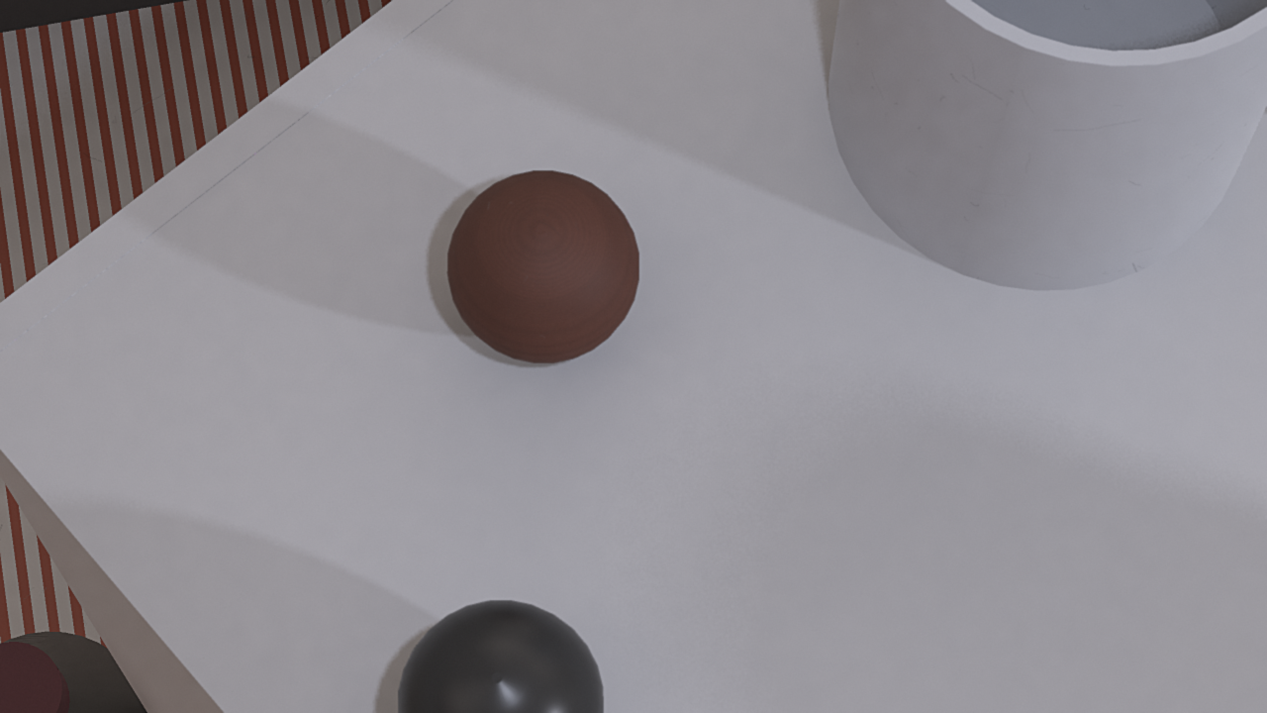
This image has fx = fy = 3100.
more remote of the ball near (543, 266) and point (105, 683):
point (105, 683)
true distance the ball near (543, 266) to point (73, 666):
359 millimeters
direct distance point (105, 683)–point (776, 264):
352 millimeters
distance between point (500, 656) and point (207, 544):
82 millimeters
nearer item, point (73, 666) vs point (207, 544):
point (207, 544)
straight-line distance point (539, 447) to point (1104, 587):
120 millimeters
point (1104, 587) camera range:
636 millimeters
